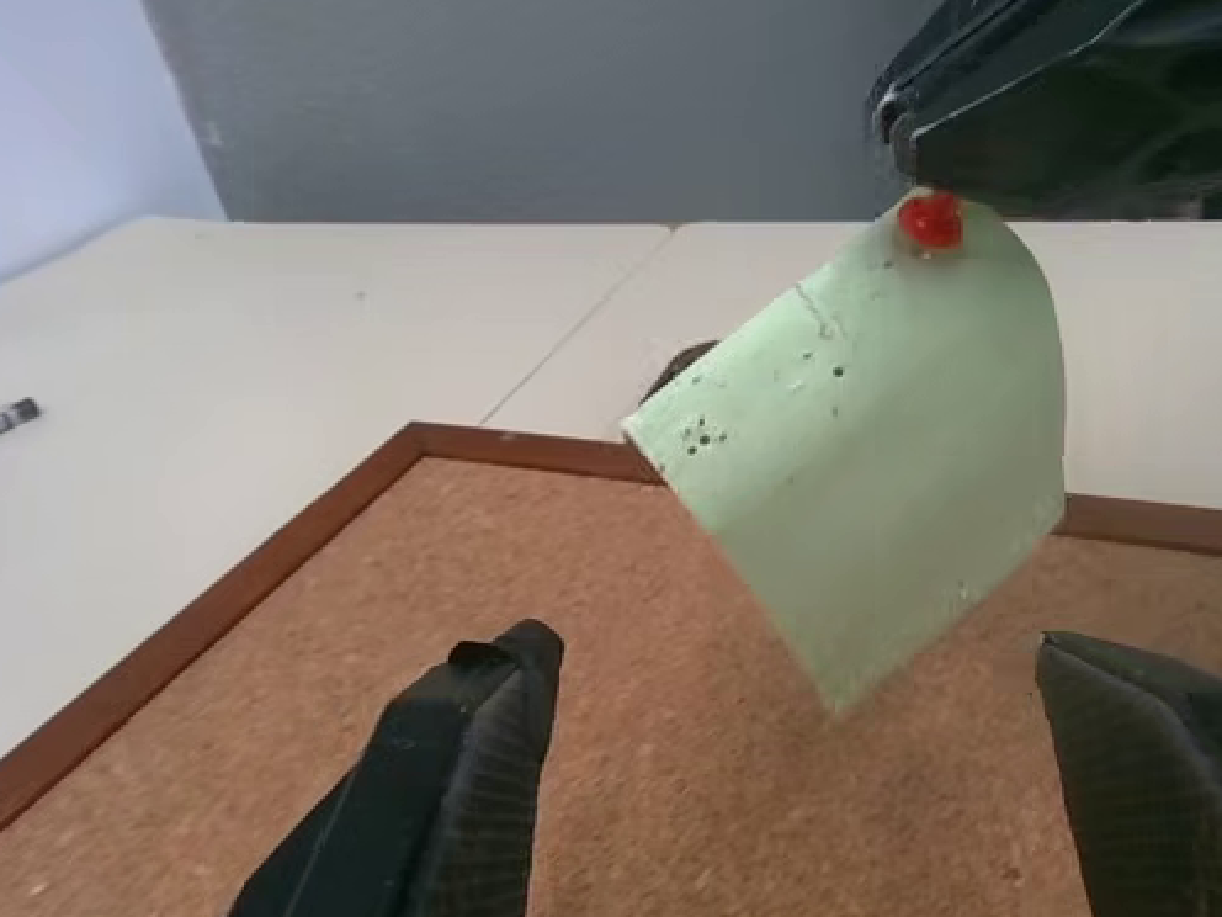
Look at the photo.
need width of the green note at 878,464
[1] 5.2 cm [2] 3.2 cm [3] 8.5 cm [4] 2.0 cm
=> [1] 5.2 cm
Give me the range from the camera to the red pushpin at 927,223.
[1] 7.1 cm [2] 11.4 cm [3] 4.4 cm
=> [2] 11.4 cm
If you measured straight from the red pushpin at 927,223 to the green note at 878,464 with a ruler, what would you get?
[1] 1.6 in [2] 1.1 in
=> [2] 1.1 in
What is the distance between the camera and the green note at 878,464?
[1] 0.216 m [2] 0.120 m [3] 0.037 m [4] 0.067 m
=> [2] 0.120 m
